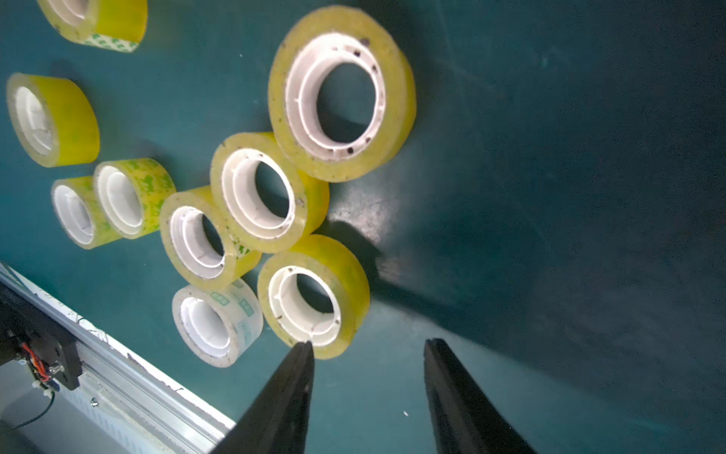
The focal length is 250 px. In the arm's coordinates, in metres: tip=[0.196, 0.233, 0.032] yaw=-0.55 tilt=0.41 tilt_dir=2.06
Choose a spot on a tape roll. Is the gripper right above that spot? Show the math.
Tape roll: pixel (132, 183)
Going straight down, the gripper lands at: (381, 323)
Gap right in the image ≈ -0.127 m
Gap up in the image ≈ 0.056 m
Image right, in the arm's axes = (cos(yaw), sin(yaw)) = (cos(-0.55), sin(-0.55)) = (0.853, -0.523)
Image up, in the arm's axes = (-sin(yaw), cos(yaw)) = (0.523, 0.853)
Move = gap right × image right + gap up × image up = -0.127 × (0.853, -0.523) + 0.056 × (0.523, 0.853) = (-0.079, 0.114) m
Target = tip + move = (0.196, 0.233) + (-0.079, 0.114) = (0.117, 0.347) m
Length of the move = √((-0.079)² + 0.114²) = 0.139 m
Lined up (within 0.02 m)? 0.139 ≥ 0.02, so no
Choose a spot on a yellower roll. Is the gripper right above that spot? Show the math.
Yellower roll: pixel (318, 257)
Going straight down, the gripper lands at: (381, 323)
Gap right in the image ≈ -0.022 m
Gap up in the image ≈ 0.034 m
Image right, in the arm's axes = (cos(yaw), sin(yaw)) = (cos(-0.55), sin(-0.55)) = (0.853, -0.523)
Image up, in the arm's axes = (-sin(yaw), cos(yaw)) = (0.523, 0.853)
Move = gap right × image right + gap up × image up = -0.022 × (0.853, -0.523) + 0.034 × (0.523, 0.853) = (-0.001, 0.041) m
Target = tip + move = (0.196, 0.233) + (-0.001, 0.041) = (0.195, 0.274) m
Length of the move = √((-0.001)² + 0.041²) = 0.041 m
Lined up (within 0.02 m)? 0.041 ≥ 0.02, so no
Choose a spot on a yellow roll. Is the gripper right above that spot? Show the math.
Yellow roll: pixel (210, 270)
Going straight down, the gripper lands at: (381, 323)
Gap right in the image ≈ -0.085 m
Gap up in the image ≈ 0.017 m
Image right, in the arm's axes = (cos(yaw), sin(yaw)) = (cos(-0.55), sin(-0.55)) = (0.853, -0.523)
Image up, in the arm's axes = (-sin(yaw), cos(yaw)) = (0.523, 0.853)
Move = gap right × image right + gap up × image up = -0.085 × (0.853, -0.523) + 0.017 × (0.523, 0.853) = (-0.064, 0.059) m
Target = tip + move = (0.196, 0.233) + (-0.064, 0.059) = (0.132, 0.292) m
Length of the move = √((-0.064)² + 0.059²) = 0.087 m
Lined up (within 0.02 m)? 0.087 ≥ 0.02, so no
